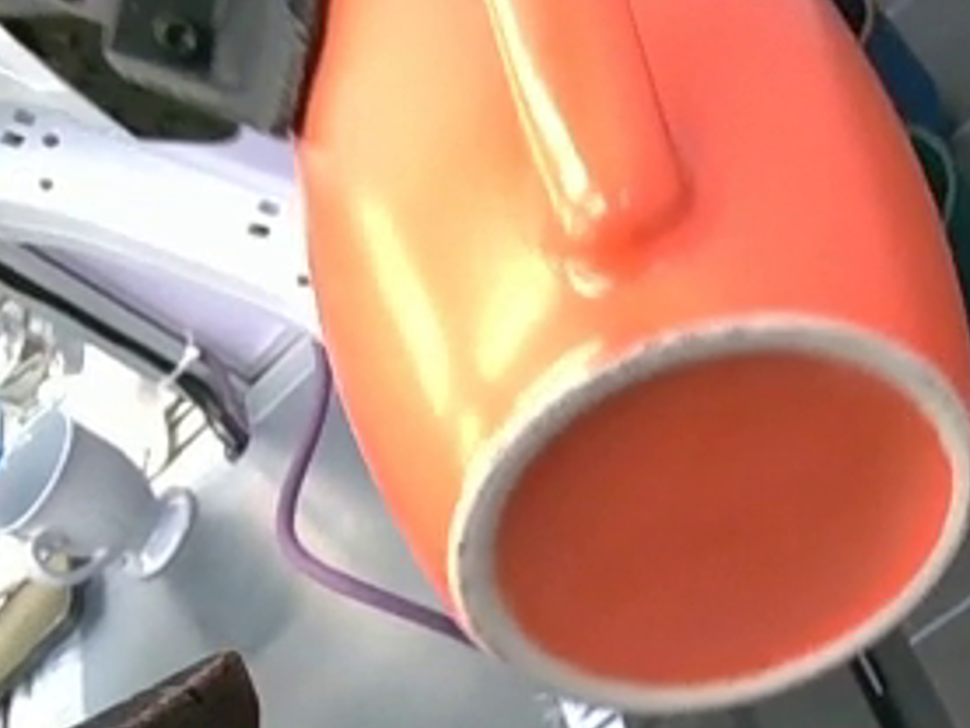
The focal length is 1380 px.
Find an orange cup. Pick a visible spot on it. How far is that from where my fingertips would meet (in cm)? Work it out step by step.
Where the fingertips would meet: at (666, 693), depth ≈ 14.9 cm
Orange cup: at (635, 292), depth ≈ 12.7 cm
Forward = object depth - fingertip depth = 12.7 - 14.9 = -2.2 cm
Right of the fingertips ≈ -0.2 cm
Down from the fingertips ≈ -4.0 cm
Distance = √(forward² + right² + down²) = √((-2.2)² + (-0.2)² + (-4.0)²) = 4.6 cm
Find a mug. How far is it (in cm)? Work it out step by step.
Location: (68, 495)
Opposite edges: (0, 462), (164, 569)
Span in pixels = √((164 - 0)² + (569 - 462)²) = 196 px
Actual span ≈ 11.7 cm
Depth = focal length · actual span / span in pixels = 1380 · 11.7 / 196 = 82.4 cm
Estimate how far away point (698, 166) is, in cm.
13.4
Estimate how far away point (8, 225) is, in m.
0.55
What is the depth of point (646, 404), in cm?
13.3
